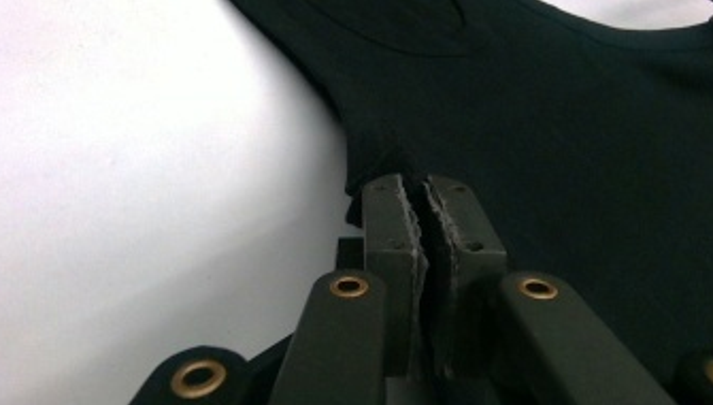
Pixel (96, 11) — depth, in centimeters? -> It's about 20.5cm away.
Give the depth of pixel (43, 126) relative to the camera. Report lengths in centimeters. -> About 16.3cm.
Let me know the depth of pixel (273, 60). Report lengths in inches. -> It's 8.5in away.
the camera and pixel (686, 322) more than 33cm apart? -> No.
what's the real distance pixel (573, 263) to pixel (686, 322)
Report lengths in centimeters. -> My estimate is 5.1cm.
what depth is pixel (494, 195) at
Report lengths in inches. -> 7.8in.
